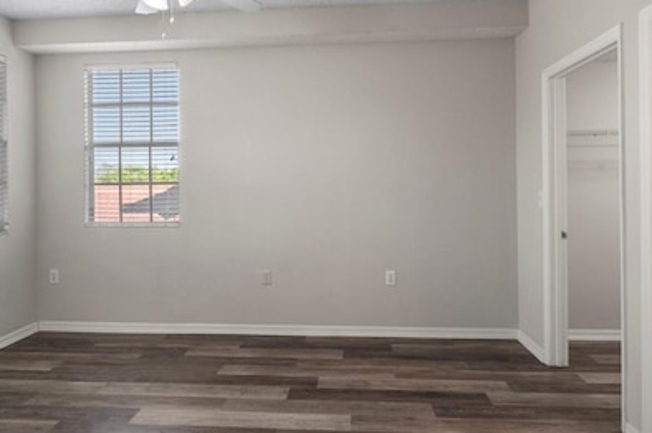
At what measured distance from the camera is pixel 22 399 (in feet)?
10.8

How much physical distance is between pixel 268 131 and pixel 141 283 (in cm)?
181

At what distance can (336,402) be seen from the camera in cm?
320

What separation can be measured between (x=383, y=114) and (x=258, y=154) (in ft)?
3.79

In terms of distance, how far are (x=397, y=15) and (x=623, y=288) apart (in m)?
2.61

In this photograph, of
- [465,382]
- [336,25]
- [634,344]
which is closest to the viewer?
[634,344]

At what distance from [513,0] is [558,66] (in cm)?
92

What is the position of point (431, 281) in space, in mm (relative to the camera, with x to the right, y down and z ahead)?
(919, 562, 4590)

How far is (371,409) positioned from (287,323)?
1695 mm

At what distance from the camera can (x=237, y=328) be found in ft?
15.4

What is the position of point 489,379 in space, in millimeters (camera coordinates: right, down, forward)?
(1105, 1097, 3605)

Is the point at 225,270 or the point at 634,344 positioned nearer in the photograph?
the point at 634,344

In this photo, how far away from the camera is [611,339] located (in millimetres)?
4474

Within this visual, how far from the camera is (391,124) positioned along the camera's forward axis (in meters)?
4.49

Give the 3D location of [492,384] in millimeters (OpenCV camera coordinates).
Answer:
(1097, 1100, 3512)

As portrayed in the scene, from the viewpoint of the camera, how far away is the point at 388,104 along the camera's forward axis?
448cm

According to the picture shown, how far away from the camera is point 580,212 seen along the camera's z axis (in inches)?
176

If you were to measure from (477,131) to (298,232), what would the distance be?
1797 millimetres

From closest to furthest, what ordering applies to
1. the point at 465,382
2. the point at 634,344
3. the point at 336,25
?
the point at 634,344 < the point at 465,382 < the point at 336,25

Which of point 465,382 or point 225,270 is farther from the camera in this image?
point 225,270

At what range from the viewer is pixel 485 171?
4486mm

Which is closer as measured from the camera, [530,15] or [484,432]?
[484,432]

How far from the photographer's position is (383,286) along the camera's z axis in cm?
461
